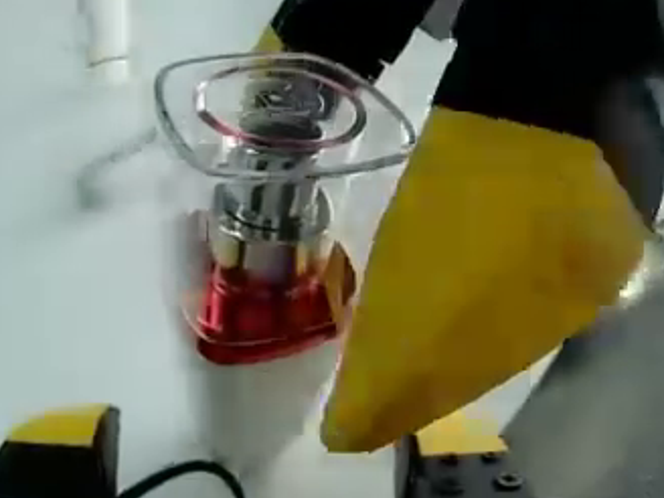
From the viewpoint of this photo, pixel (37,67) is 38 centimetres away.
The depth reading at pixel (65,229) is 23 centimetres.
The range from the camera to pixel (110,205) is 26 centimetres.
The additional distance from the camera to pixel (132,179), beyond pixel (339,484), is 9 centimetres.
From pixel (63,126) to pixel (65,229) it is 14 centimetres.
